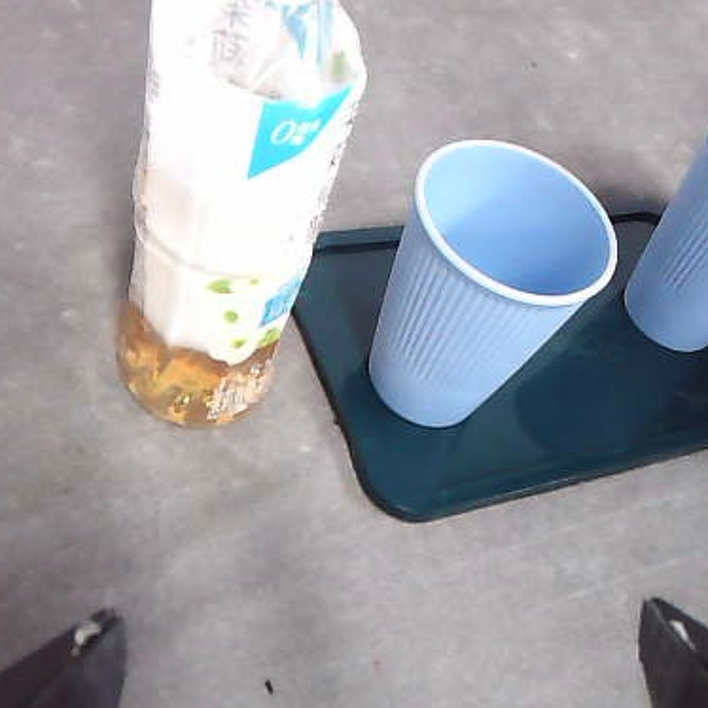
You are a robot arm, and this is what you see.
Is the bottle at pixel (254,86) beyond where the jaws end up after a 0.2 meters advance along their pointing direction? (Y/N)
N
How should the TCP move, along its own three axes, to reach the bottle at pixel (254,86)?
left: 1.4 inches, up: 3.0 inches, forward: 5.8 inches
